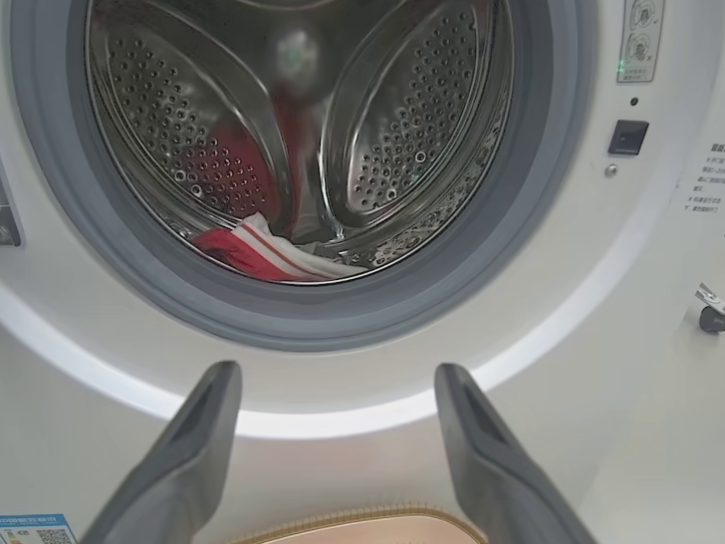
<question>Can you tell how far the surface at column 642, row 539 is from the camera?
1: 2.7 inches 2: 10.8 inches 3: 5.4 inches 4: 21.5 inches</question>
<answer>4: 21.5 inches</answer>
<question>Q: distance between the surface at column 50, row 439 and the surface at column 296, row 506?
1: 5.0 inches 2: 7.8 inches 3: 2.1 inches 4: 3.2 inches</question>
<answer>2: 7.8 inches</answer>
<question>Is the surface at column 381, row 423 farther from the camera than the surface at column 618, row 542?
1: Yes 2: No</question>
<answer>2: No</answer>
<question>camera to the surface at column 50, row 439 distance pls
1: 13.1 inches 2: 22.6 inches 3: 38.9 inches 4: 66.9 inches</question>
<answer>1: 13.1 inches</answer>
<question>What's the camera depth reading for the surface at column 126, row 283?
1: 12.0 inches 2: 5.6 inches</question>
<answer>1: 12.0 inches</answer>
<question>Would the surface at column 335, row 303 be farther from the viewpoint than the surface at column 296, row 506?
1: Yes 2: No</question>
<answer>2: No</answer>
